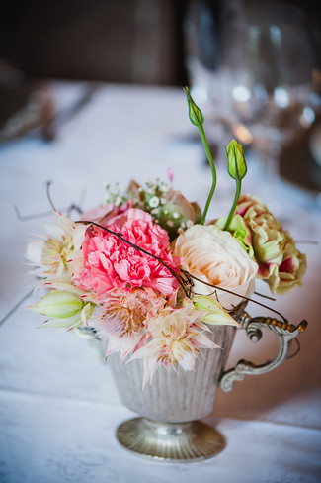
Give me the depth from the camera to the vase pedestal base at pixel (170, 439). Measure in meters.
0.676
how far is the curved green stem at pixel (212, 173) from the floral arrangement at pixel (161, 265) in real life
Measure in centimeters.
7.6
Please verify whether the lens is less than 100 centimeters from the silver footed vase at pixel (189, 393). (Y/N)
Y
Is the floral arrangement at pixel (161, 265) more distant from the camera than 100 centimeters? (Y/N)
N
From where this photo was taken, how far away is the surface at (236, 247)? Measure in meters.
0.599
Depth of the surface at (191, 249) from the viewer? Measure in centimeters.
59.6
